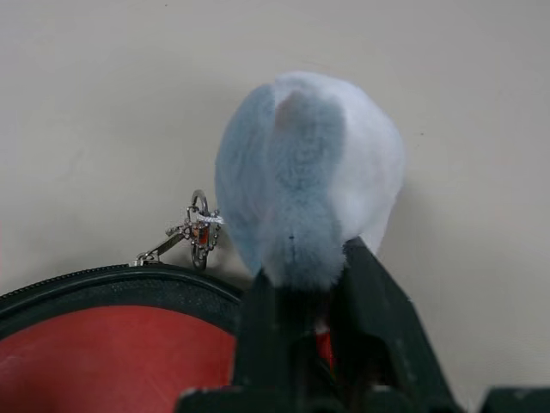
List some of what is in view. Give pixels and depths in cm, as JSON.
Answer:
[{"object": "fluffy pale grey-blue pompom", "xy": [310, 172], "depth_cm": 6.7}, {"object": "small metal clip", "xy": [198, 231], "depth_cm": 13.4}]

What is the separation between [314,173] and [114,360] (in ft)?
0.30

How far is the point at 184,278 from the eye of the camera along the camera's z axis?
11.8 cm

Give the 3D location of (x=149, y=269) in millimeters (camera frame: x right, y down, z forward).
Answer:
(-43, 23, 119)

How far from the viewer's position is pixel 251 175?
0.284ft

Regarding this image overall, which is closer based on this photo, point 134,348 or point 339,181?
point 339,181

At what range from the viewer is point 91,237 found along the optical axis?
0.14 m

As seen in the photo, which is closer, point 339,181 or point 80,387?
point 339,181

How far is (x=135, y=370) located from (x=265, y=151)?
8.3 cm

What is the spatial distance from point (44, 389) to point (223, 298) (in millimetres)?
62

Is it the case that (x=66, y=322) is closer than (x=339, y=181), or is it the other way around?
(x=339, y=181)

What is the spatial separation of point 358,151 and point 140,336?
0.09m

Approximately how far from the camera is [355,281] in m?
0.06

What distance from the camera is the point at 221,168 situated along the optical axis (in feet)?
0.34

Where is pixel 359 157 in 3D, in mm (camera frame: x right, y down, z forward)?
(20, -11, 77)

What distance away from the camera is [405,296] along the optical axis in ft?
0.22

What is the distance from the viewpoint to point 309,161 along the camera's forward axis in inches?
2.64

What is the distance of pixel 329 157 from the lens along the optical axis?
68 millimetres
